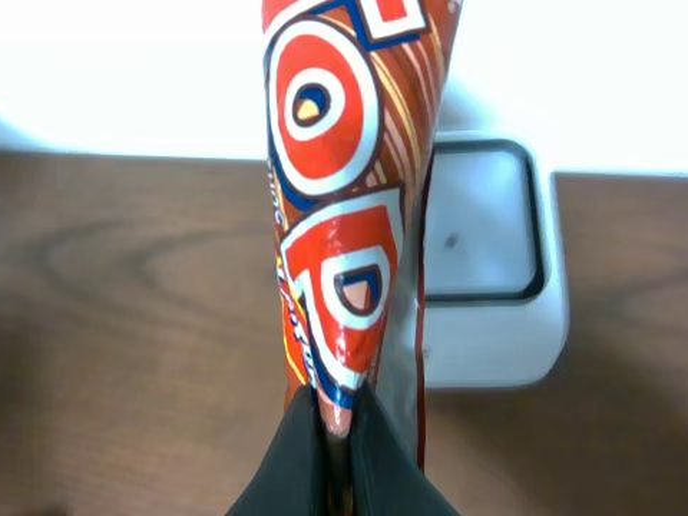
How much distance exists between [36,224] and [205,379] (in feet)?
0.676

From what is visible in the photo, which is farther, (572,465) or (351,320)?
(572,465)

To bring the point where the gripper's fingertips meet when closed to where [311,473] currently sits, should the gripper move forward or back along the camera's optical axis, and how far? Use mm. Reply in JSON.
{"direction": "back", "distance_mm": 33}

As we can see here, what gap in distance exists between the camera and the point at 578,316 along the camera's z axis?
286 millimetres

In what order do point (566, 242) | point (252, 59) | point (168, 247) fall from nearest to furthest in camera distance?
point (252, 59) < point (566, 242) < point (168, 247)

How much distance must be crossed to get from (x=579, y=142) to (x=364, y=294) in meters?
0.281

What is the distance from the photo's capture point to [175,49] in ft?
0.922

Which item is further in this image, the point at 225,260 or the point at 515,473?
the point at 225,260

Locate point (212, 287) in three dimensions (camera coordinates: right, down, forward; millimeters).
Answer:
(-91, 20, 318)

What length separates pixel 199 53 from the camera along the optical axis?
281mm

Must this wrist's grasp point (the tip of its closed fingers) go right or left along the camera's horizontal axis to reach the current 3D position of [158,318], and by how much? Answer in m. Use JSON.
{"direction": "left", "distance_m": 0.121}

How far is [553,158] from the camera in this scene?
323mm

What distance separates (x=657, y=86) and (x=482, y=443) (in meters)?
0.222

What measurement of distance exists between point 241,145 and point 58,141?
6.22 inches

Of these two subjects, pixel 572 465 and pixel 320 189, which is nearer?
pixel 320 189

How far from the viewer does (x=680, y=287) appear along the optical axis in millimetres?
290

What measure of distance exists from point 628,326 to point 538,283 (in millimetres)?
99

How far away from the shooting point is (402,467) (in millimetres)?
62

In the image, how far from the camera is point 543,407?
0.261 metres

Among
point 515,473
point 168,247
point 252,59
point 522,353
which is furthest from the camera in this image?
point 168,247

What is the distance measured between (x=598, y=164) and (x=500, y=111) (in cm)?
8.7

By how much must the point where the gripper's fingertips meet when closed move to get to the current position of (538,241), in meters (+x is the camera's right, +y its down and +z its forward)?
(0.098, -0.042, 0.133)

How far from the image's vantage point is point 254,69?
0.942 feet

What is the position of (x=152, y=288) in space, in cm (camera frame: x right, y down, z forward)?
(-13.5, 2.2, 32.1)

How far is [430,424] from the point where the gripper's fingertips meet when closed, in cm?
18.3

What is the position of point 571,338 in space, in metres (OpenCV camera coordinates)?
(0.134, 0.048, 0.279)

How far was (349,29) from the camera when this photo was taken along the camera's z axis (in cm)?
8.5
